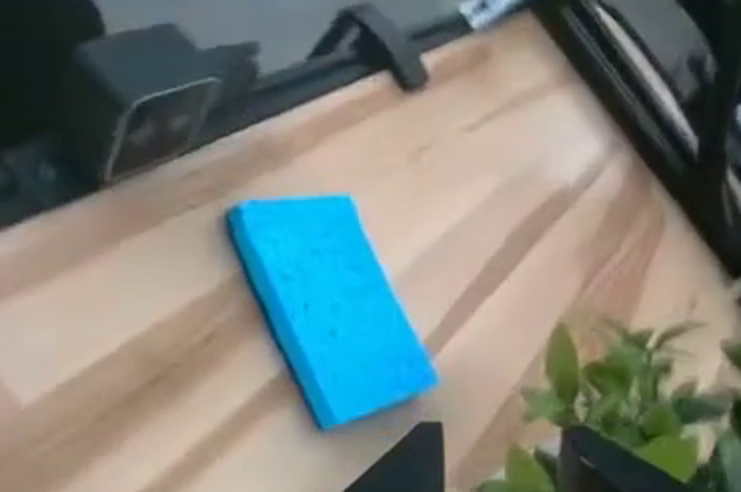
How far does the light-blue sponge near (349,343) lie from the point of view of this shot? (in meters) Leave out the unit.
0.31
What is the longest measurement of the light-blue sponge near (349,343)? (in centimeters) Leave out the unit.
11
